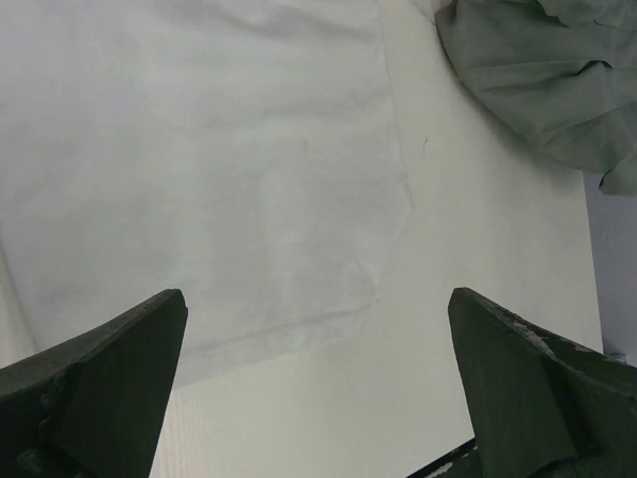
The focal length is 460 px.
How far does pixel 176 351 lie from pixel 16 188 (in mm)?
170

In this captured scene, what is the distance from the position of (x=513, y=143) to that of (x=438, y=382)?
310 millimetres

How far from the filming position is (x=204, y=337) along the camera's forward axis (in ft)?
0.998

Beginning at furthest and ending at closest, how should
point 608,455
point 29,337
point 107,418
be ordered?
point 29,337, point 107,418, point 608,455

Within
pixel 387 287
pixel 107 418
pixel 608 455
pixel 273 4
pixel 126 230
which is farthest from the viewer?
pixel 387 287

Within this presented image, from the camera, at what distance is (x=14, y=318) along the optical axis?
0.243 metres

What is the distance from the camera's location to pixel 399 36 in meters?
0.450

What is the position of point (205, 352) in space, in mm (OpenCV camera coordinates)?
(-74, 75, 304)

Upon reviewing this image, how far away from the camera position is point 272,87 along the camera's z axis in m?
0.350

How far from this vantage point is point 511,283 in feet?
1.776

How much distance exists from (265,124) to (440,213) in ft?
0.703

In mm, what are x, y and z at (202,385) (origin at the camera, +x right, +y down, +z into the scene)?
(-76, 96, 304)

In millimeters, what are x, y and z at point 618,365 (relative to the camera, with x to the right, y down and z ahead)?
(57, 24, 86)

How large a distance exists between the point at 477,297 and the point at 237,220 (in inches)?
8.77

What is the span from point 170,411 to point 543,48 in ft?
1.621

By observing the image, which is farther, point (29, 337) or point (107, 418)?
point (29, 337)

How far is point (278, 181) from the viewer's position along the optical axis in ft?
1.144

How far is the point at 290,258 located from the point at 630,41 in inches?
19.82

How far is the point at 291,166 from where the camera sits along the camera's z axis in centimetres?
35.7

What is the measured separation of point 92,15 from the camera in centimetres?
27.2

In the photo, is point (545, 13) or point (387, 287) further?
point (545, 13)

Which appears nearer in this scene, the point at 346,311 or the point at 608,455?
the point at 608,455

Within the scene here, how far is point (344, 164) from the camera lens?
0.391 meters
